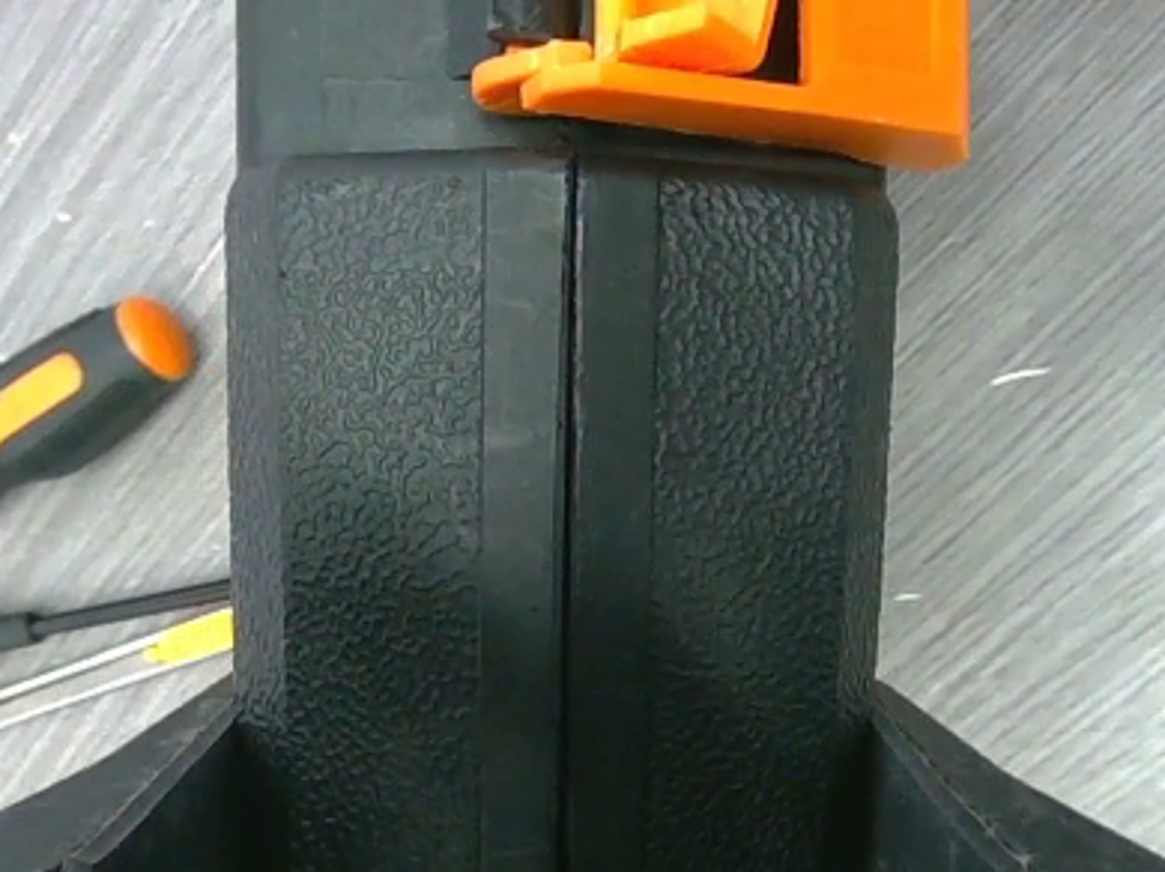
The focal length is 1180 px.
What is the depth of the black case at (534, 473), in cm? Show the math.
Physical span ≈ 6.3 cm
Endpoints: (234, 473), (882, 473)
Span in pixels = 882 − 234 = 648 px
Depth = focal length × physical span ÷ span in pixels = 1180 × 6.3 ÷ 648 = 11.5 cm
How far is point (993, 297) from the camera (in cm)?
22.8
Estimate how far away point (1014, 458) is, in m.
0.229
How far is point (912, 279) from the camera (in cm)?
23.3
